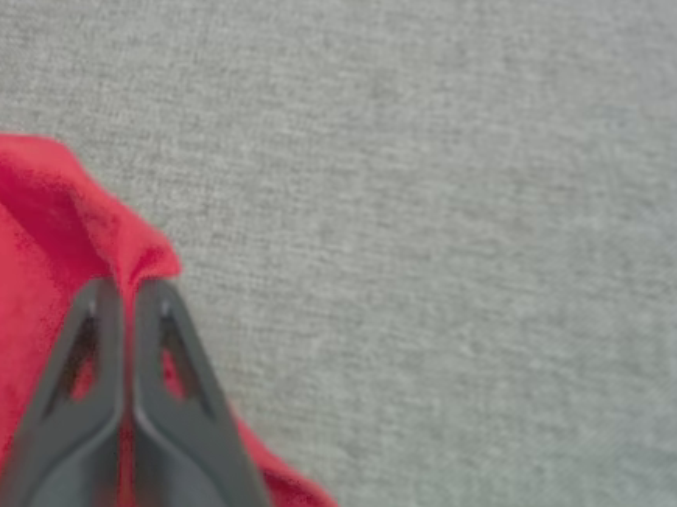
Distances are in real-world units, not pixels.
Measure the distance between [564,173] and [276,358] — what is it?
6.8 cm

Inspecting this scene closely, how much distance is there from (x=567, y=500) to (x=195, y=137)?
0.088 m

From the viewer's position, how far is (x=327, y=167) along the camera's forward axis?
14.7cm

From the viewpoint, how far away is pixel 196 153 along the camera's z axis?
5.63 inches

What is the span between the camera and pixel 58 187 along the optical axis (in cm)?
11.6

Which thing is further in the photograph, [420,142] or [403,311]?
[420,142]

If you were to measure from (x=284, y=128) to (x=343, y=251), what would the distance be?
29 millimetres

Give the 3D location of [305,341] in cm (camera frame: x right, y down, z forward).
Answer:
(-0.5, 1.4, 12.7)

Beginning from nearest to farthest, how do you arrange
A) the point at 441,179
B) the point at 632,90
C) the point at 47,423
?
the point at 47,423 → the point at 441,179 → the point at 632,90

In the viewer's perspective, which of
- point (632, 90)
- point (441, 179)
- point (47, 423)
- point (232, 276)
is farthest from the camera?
point (632, 90)

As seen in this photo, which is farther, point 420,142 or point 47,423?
point 420,142

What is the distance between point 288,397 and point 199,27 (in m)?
0.085

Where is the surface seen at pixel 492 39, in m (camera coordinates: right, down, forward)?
(0.031, -0.045, 0.176)

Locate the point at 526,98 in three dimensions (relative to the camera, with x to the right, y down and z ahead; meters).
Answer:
(0.036, -0.030, 0.167)

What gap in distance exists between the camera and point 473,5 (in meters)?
0.182

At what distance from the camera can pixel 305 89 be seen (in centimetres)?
15.8

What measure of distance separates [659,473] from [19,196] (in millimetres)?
108

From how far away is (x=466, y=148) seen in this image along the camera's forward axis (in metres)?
0.156

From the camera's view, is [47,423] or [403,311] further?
[403,311]

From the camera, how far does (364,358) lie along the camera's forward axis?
0.127 m

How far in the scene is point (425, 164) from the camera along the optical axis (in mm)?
153

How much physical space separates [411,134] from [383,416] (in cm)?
5.9

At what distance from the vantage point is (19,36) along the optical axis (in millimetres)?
151
